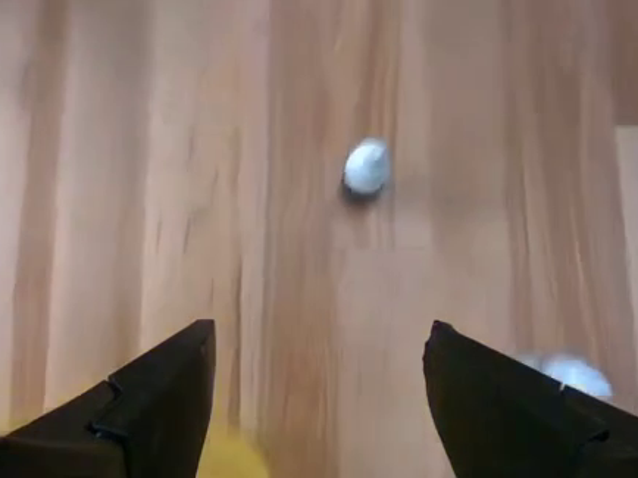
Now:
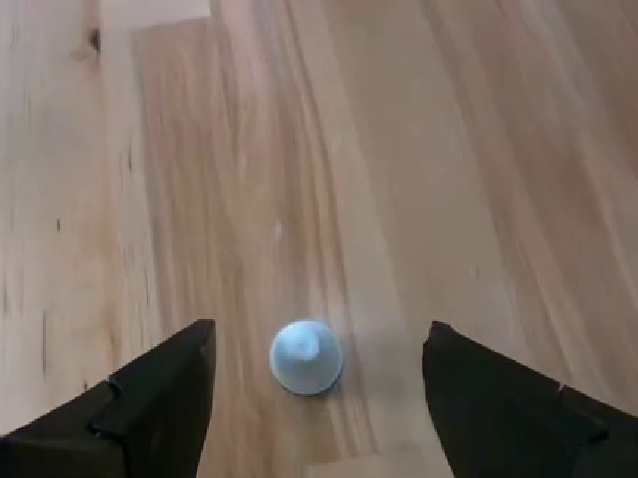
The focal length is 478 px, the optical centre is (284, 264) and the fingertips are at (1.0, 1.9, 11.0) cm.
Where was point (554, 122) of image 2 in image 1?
[569, 37]
